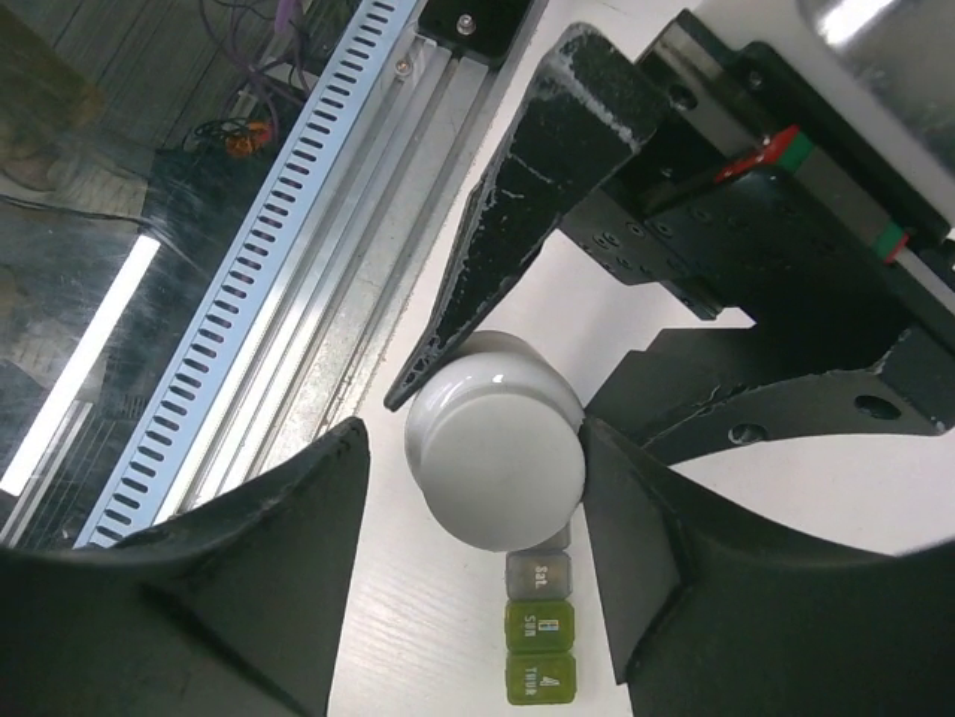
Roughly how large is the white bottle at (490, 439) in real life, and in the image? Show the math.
Physical span: about 4.9 cm
Edges: (429, 381), (570, 516)
Span in the image = sqrt((570 - 429)^2 + (516 - 381)^2) = 195 px
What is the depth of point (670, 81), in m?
0.10
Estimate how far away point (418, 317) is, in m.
0.39
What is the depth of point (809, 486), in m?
0.39
